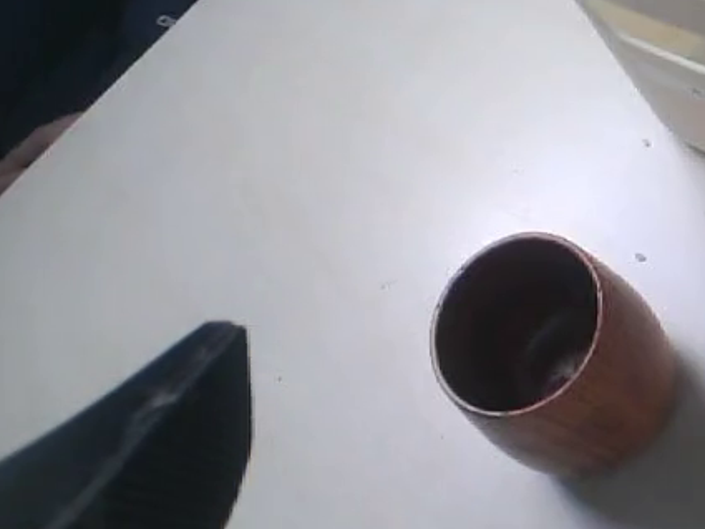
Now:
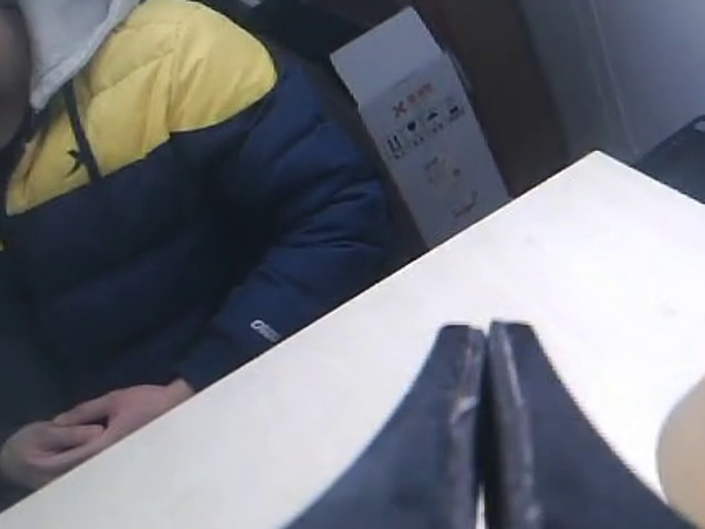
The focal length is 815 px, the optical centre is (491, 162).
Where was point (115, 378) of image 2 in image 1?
[39, 115]
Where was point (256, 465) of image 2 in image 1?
[179, 137]
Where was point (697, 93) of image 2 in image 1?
out of view
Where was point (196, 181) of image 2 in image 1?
out of view
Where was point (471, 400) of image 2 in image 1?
on the gripper
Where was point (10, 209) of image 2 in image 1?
out of view
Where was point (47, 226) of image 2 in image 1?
out of view
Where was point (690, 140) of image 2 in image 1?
out of view
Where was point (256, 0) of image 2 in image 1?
out of view
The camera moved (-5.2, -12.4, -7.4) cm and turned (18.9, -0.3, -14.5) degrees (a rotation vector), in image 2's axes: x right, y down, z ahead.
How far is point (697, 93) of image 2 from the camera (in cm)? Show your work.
In image 1: out of view, so can't triangulate
Estimated depth: about 141.3 cm
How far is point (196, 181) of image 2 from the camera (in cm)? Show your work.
In image 1: out of view, so can't triangulate
Estimated depth: about 91.1 cm
